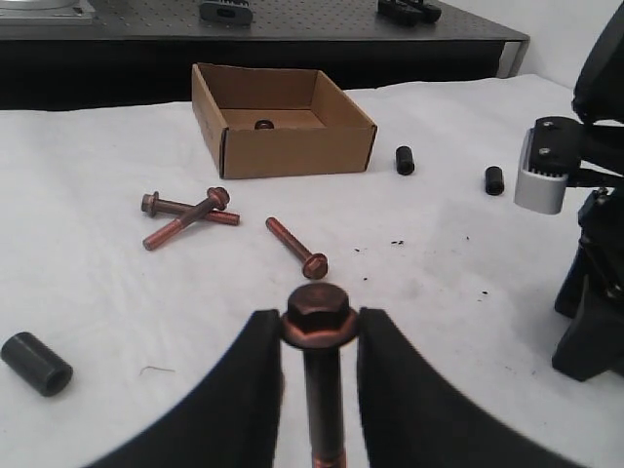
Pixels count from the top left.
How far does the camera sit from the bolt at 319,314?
0.108m
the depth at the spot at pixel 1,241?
0.320m
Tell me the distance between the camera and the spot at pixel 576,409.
0.281m
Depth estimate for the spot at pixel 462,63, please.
0.824m
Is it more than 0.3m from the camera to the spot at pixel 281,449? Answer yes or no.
No
